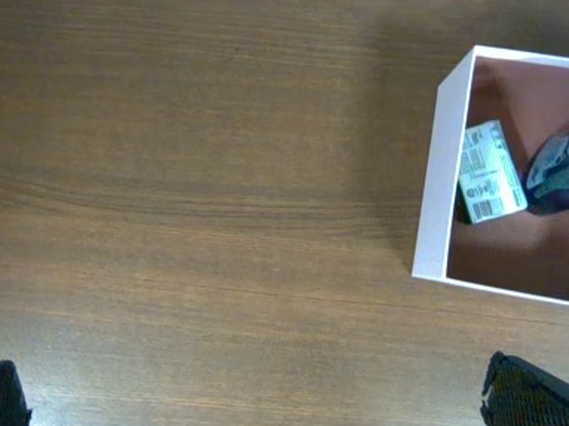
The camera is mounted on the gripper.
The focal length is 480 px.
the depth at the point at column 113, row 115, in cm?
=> around 48.5 cm
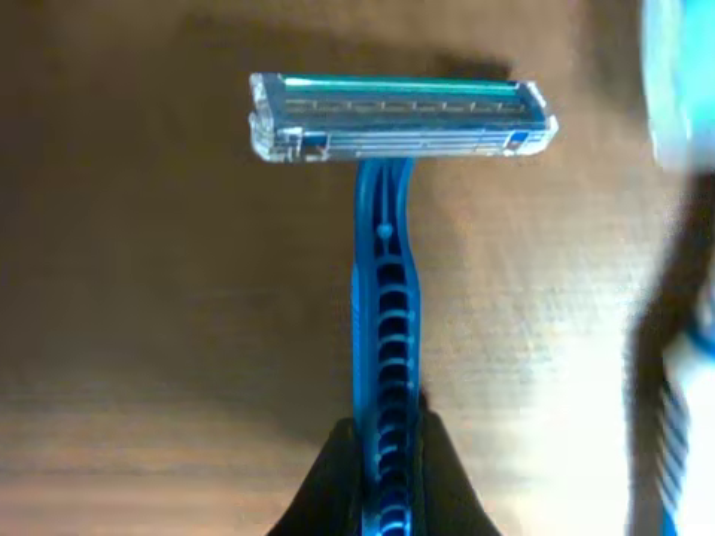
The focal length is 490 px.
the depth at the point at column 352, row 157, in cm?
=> around 6.9 cm
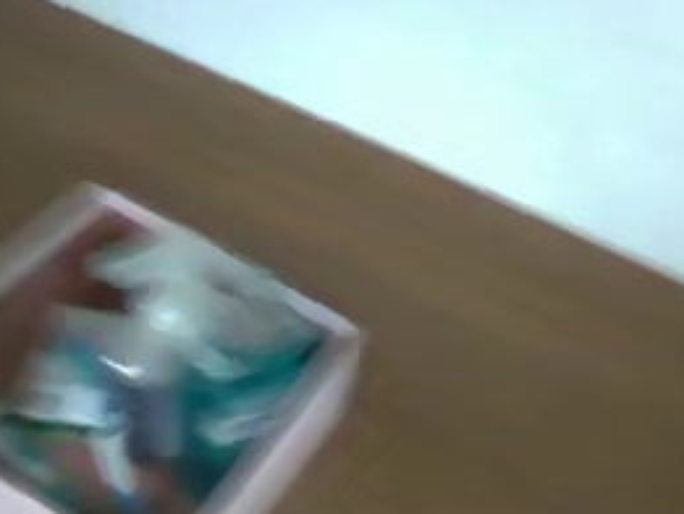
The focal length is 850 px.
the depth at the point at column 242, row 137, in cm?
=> around 76.8 cm
